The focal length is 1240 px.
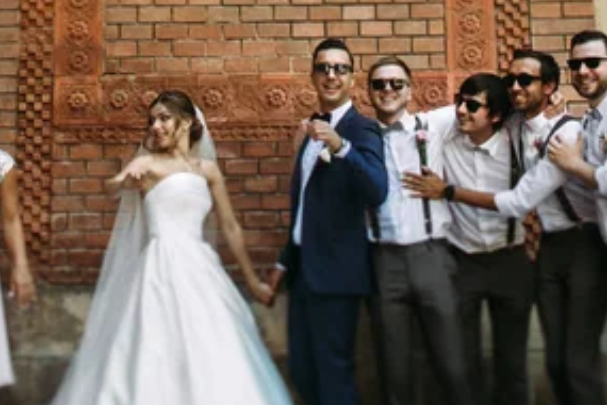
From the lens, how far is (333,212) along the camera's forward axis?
5875 mm

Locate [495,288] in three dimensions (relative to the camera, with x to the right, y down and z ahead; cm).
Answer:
(89, 40, 595)

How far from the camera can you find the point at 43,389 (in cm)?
650

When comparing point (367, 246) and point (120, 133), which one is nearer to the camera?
point (367, 246)

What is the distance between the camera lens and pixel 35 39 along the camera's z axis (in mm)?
7058

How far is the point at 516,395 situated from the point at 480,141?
47.3 inches

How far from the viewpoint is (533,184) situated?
5769 millimetres

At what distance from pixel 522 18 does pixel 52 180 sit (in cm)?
286

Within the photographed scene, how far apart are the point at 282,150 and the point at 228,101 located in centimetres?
41

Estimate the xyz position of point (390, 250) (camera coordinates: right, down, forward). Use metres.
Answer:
(0.40, 0.22, 5.86)

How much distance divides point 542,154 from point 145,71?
7.72ft

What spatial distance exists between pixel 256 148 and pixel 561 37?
6.12 ft

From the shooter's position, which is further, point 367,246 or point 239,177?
point 239,177

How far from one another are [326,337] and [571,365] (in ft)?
3.57

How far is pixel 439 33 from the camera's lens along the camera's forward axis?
720 centimetres

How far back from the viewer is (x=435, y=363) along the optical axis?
5.77 meters

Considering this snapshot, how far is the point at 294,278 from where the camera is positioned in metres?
6.01

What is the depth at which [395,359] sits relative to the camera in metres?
5.75

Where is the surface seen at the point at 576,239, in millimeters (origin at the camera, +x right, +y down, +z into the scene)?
(1234, 167, 5806)

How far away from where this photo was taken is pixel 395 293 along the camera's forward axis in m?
5.81

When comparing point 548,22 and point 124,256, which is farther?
point 548,22
